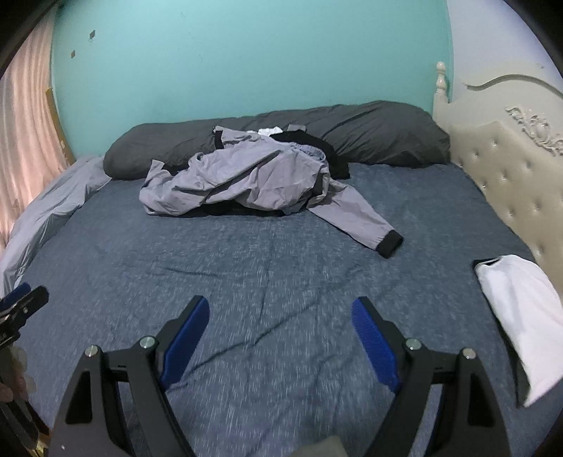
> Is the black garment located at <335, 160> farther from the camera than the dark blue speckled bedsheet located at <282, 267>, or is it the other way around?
black garment
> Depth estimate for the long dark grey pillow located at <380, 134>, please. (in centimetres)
76.7
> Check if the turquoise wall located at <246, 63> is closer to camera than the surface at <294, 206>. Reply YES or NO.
NO
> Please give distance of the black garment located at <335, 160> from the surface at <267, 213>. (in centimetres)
45.1
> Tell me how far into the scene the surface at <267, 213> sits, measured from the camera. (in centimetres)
60.1
